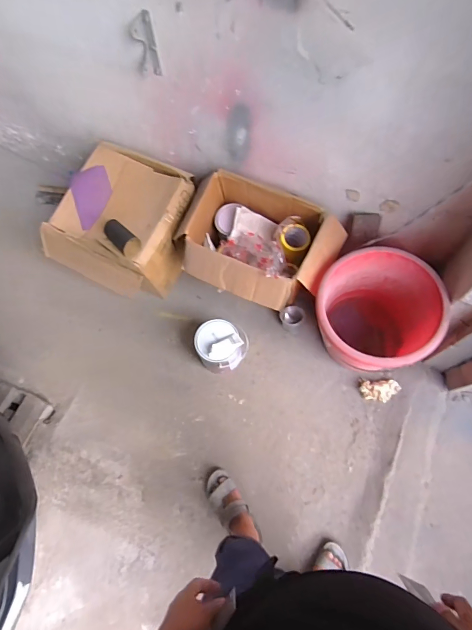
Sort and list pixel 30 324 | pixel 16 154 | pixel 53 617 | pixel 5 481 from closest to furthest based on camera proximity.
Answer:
pixel 5 481 → pixel 53 617 → pixel 30 324 → pixel 16 154

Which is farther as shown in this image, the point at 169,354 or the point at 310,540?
the point at 169,354

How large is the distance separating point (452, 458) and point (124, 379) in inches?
48.50

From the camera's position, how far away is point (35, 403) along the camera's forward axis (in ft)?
4.580

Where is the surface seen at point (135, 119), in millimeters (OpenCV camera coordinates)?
(-358, -694, 1328)

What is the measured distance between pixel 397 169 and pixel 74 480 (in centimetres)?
143.6

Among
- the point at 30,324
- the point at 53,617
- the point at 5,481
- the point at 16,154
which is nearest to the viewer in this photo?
the point at 5,481

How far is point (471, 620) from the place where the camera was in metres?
0.483

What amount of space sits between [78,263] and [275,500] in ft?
3.736

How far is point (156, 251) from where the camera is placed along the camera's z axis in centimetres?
129.0

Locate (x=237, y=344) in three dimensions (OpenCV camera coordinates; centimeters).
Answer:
(0.3, 9.9, 125.4)

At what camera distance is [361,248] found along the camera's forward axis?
1.252 metres

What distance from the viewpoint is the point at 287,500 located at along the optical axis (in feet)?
4.096

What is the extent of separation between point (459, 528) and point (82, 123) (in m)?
2.047

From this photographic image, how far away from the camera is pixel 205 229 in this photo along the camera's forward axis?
1.386 meters

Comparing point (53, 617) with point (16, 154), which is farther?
point (16, 154)

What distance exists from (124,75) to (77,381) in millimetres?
1068

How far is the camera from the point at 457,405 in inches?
55.01

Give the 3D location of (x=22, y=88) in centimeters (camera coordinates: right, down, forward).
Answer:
(-82.7, -87.4, 144.4)

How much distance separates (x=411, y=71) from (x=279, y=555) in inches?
54.73

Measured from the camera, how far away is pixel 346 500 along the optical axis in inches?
48.52

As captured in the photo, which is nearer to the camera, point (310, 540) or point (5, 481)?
point (5, 481)

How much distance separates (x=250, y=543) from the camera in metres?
0.846
